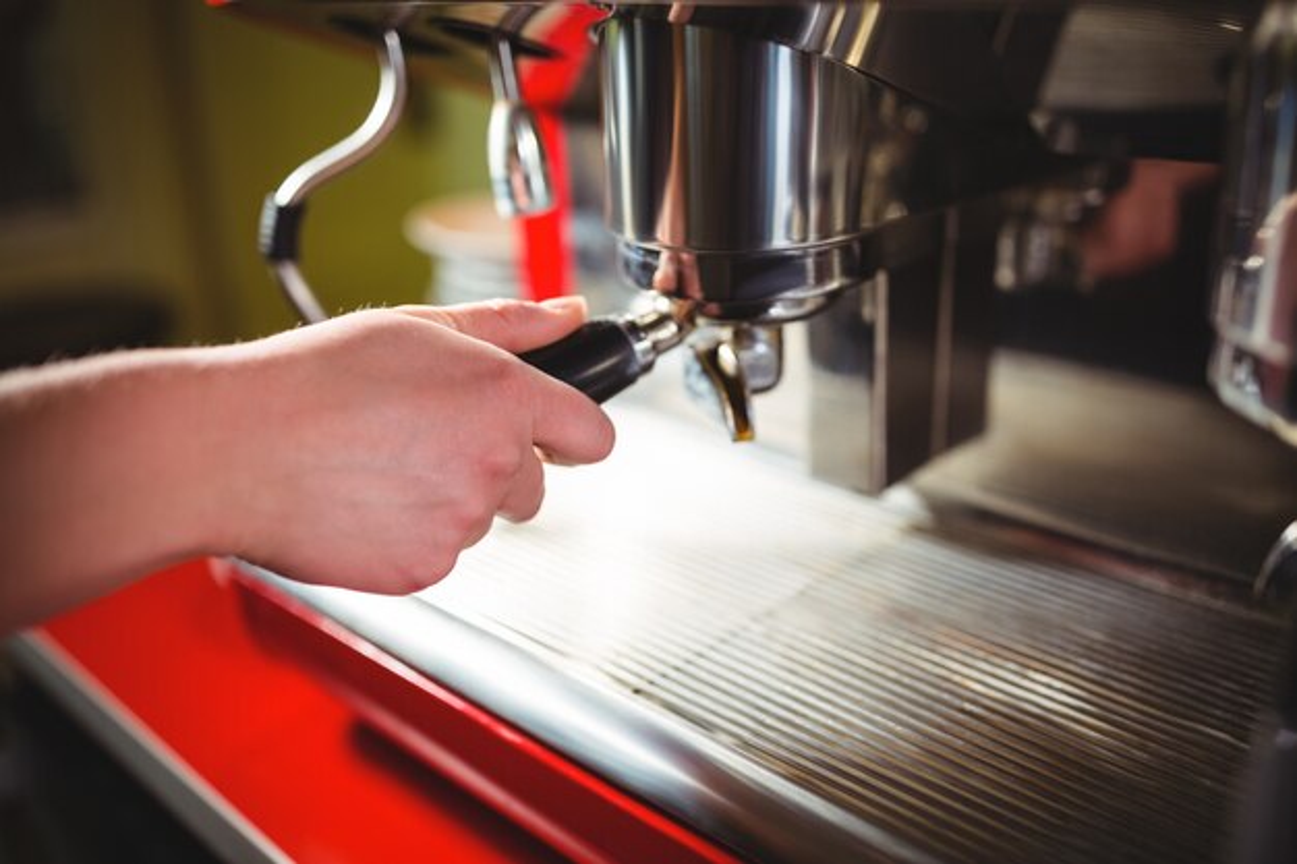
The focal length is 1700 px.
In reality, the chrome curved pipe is 0.014 m wide.
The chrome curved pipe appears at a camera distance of 0.735 m.
